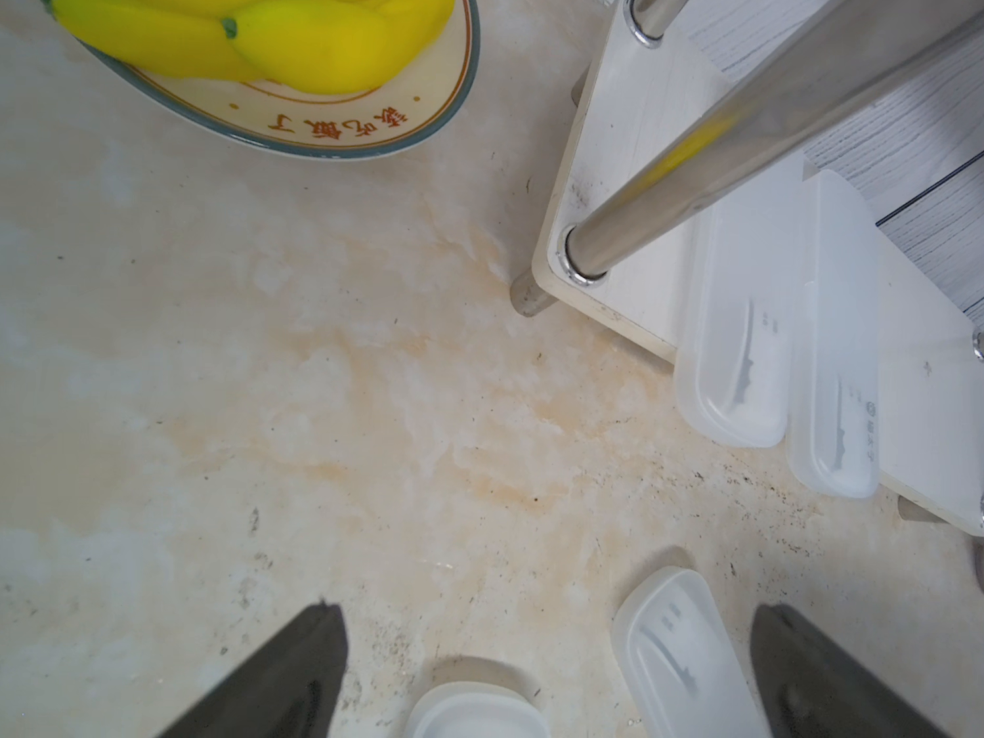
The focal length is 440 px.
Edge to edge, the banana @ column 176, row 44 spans 0.023 meters.
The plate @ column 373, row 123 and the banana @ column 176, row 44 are 0.082 meters apart.
